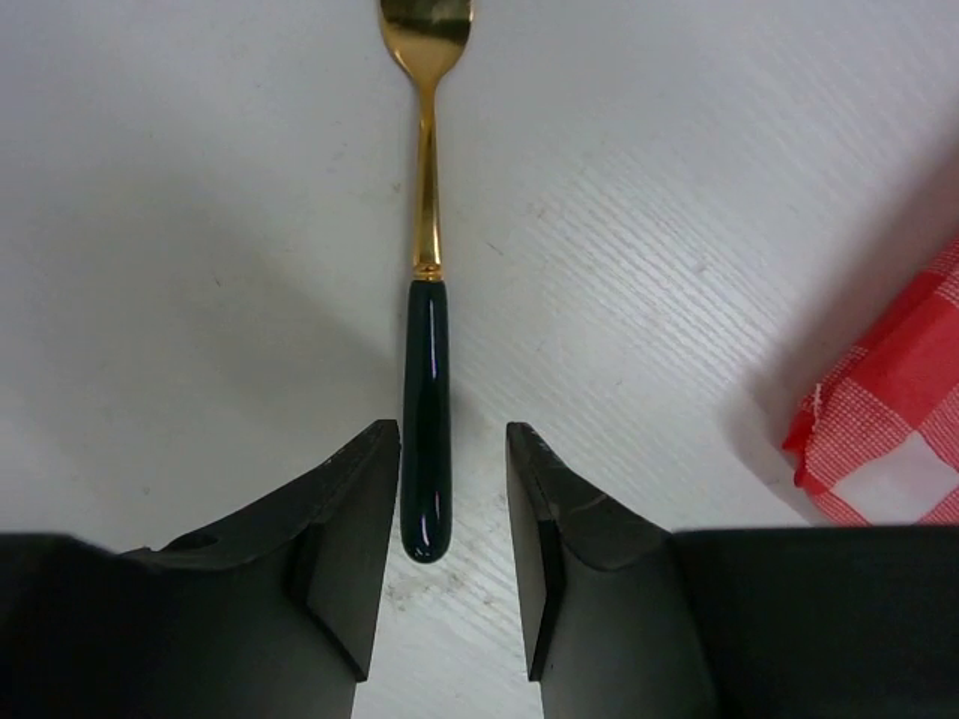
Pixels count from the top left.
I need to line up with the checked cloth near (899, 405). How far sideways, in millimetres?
right: 116 mm
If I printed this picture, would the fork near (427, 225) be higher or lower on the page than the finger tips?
higher
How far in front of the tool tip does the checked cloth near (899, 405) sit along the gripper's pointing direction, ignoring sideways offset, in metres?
around 0.007 m
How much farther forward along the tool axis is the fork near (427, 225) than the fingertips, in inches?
around 1.8 in
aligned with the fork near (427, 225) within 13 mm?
no
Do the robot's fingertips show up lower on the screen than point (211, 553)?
no
